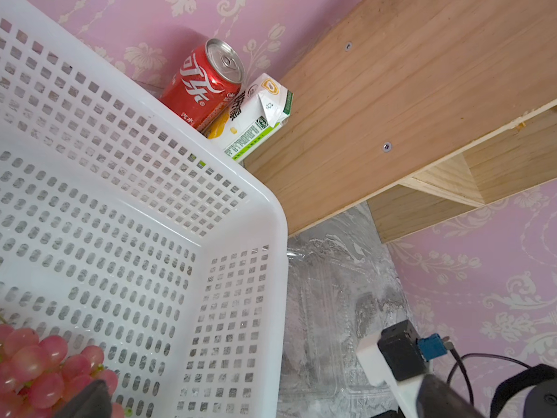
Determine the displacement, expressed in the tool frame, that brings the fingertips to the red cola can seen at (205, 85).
2.6 in to the left, 2.0 in up, 11.9 in forward
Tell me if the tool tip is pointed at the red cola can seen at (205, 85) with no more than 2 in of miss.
no
